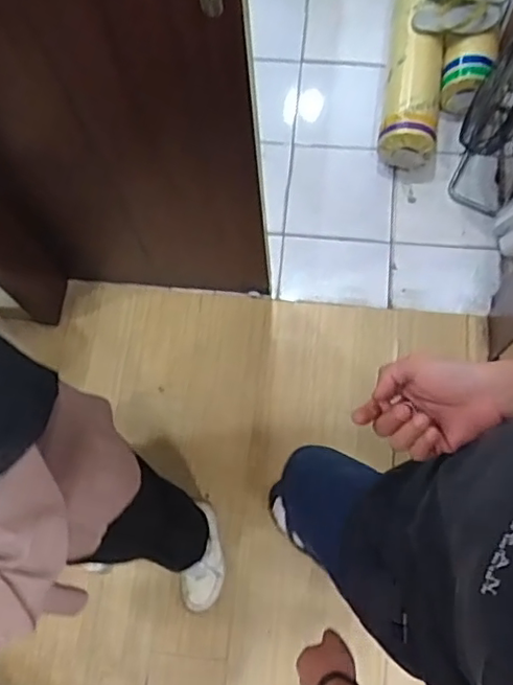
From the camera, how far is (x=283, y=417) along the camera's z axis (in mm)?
1634

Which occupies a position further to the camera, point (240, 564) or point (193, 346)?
point (193, 346)

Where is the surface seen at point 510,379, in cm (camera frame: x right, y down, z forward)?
(23.1, 3.3, 55.8)

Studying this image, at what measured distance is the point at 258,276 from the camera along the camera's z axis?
1.667 meters

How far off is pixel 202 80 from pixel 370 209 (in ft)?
2.978

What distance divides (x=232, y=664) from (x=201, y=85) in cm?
123.2

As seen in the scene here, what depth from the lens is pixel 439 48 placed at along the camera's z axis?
5.671 ft

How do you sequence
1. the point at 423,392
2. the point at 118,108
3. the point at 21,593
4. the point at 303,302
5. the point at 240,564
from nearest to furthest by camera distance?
1. the point at 21,593
2. the point at 423,392
3. the point at 118,108
4. the point at 240,564
5. the point at 303,302

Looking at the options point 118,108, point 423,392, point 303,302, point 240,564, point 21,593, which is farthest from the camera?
point 303,302

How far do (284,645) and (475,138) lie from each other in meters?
1.426

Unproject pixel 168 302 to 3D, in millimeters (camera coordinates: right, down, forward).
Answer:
(-242, -109, 1706)

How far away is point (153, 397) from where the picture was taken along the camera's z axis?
5.384 ft

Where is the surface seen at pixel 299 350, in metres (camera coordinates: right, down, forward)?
(0.118, 0.023, 1.683)

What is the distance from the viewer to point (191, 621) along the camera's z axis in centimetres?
144.0

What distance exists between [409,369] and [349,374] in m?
1.080

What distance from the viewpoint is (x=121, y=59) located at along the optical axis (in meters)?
0.931

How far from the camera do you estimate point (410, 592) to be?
1.652ft

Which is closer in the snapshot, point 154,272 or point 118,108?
point 118,108

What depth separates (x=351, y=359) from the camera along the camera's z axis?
5.509 ft

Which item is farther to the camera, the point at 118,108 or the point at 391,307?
the point at 391,307

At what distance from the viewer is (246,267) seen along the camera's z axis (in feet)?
5.337

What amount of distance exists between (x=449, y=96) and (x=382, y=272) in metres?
0.550

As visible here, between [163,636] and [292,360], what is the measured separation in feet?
2.468
